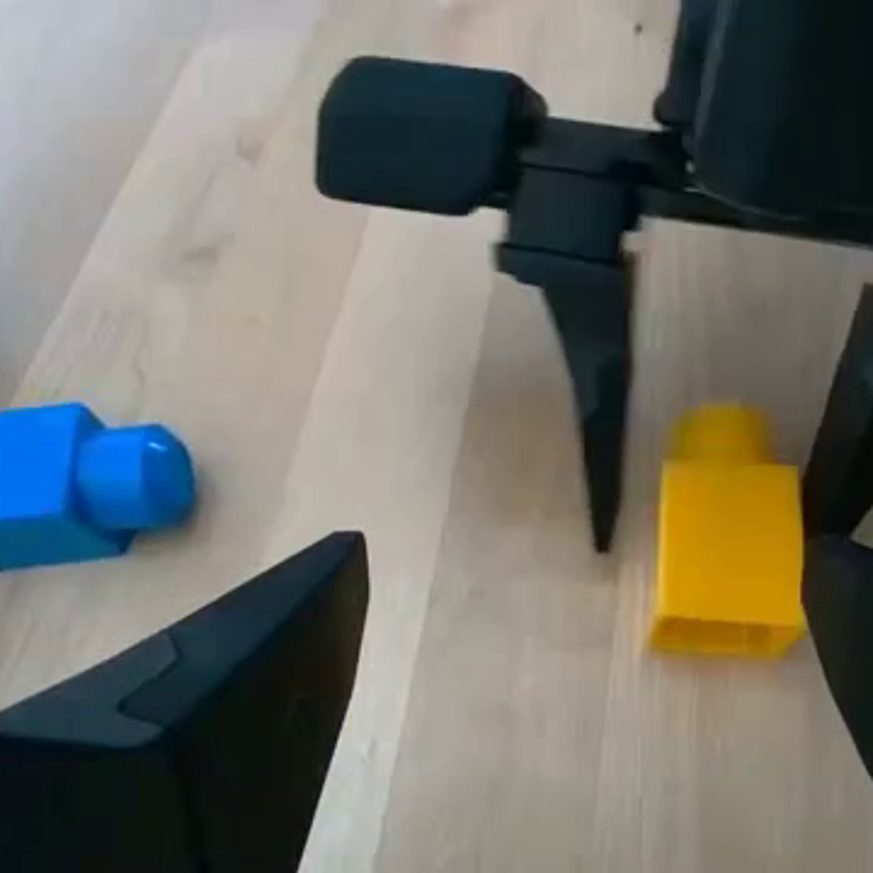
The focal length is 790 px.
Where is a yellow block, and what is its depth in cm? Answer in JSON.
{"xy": [731, 517], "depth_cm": 17.4}
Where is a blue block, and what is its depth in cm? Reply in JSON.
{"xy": [47, 486], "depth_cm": 18.9}
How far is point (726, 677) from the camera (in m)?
0.186
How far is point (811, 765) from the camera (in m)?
0.175
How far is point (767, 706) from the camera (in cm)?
18.2
